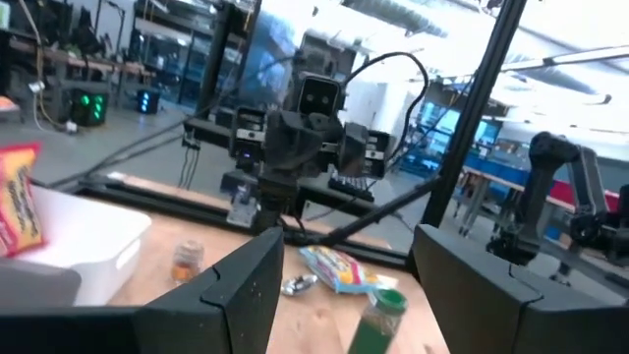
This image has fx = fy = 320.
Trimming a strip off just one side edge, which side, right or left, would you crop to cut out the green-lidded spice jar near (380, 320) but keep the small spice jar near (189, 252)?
right
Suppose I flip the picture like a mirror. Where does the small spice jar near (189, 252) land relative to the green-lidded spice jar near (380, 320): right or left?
right
